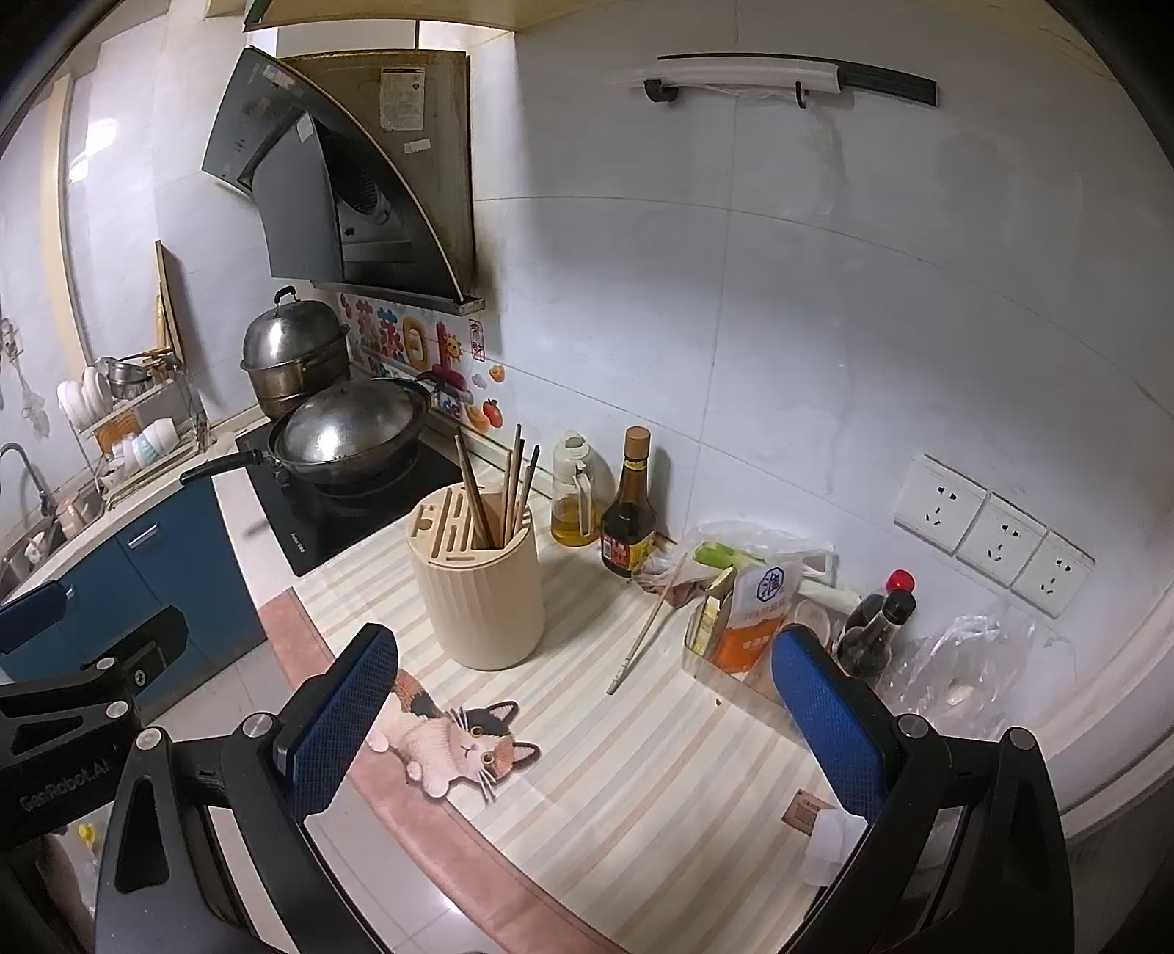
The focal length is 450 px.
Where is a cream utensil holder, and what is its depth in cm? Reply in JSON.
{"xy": [481, 588], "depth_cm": 46.1}
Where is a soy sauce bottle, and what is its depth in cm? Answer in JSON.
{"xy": [629, 514], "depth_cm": 63.9}
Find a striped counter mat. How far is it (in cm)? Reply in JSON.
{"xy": [661, 749], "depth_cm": 48.0}
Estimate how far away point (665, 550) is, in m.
0.694
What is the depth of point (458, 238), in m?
0.638
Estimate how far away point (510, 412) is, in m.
0.829
